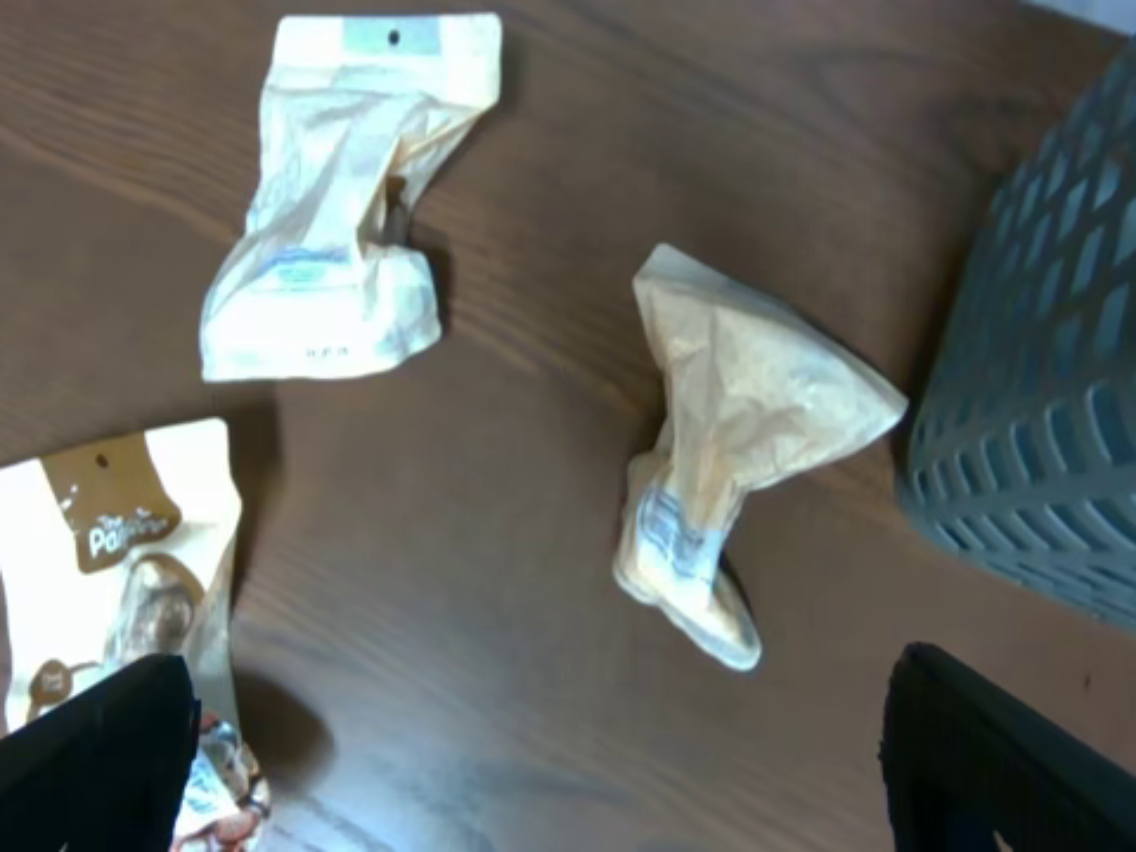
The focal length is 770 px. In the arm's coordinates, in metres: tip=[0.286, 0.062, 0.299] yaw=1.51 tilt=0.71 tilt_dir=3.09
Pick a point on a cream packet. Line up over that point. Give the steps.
Cream packet: pixel (782, 403)
Where the gripper would land: (488, 644)
Gap right in the image ≈ 0.145 m
Gap up in the image ≈ 0.119 m
Image right, in the arm's axes = (cos(yaw), sin(yaw)) = (cos(1.51), sin(1.51)) = (0.061, 0.998)
Image up, in the arm's axes = (-sin(yaw), cos(yaw)) = (-0.998, 0.061)
Move = gap right × image right + gap up × image up = 0.145 × (0.061, 0.998) + 0.119 × (-0.998, 0.061) = (-0.110, 0.152) m
Target = tip + move = (0.286, 0.062) + (-0.110, 0.152) = (0.176, 0.214) m
Length of the move = √((-0.110)² + 0.152²) = 0.188 m
Lined up before the move (within 0.02 m)? 0.188 ≥ 0.02, so no
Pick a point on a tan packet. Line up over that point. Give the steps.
Tan packet: pixel (110, 517)
Where the gripper would land: (488, 644)
Gap right in the image ≈ -0.196 m
Gap up in the image ≈ 0.061 m
Image right, in the arm's axes = (cos(yaw), sin(yaw)) = (cos(1.51), sin(1.51)) = (0.061, 0.998)
Image up, in the arm's axes = (-sin(yaw), cos(yaw)) = (-0.998, 0.061)
Move = gap right × image right + gap up × image up = -0.196 × (0.061, 0.998) + 0.061 × (-0.998, 0.061) = (-0.073, -0.192) m
Target = tip + move = (0.286, 0.062) + (-0.073, -0.192) = (0.213, -0.130) m
Length of the move = √((-0.073)² + (-0.192)²) = 0.205 m
Lined up before the move (within 0.02 m)? 0.205 ≥ 0.02, so no
